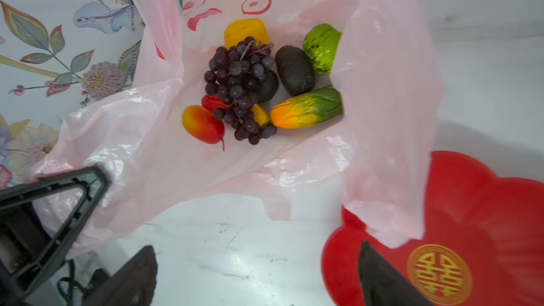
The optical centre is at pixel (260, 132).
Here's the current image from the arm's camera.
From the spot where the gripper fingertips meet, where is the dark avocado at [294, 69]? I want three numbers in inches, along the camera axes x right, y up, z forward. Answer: (2.4, 5.0, 9.7)
